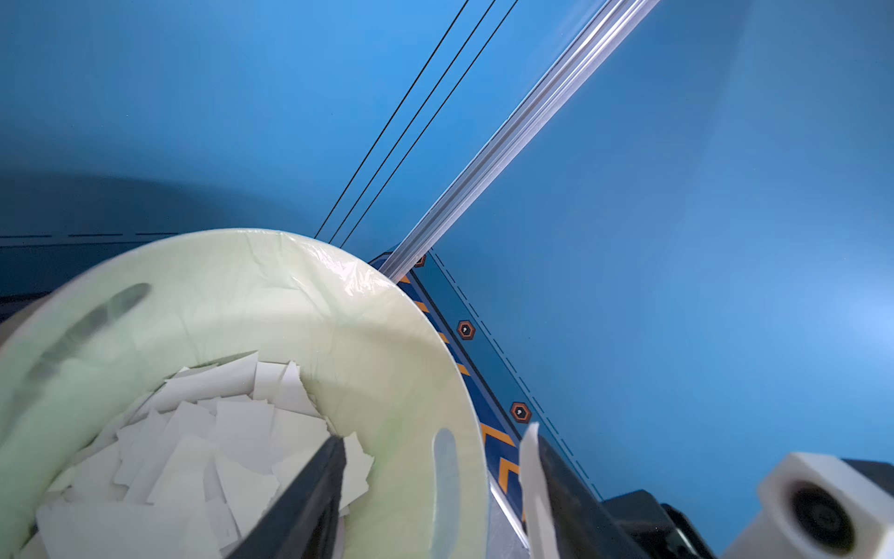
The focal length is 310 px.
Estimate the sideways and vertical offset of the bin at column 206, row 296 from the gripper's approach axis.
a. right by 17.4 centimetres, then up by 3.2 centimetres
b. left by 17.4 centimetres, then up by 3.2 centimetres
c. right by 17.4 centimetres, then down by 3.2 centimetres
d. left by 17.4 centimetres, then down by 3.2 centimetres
d
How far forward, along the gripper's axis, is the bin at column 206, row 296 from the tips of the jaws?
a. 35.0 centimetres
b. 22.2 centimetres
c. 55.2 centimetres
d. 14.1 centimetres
d
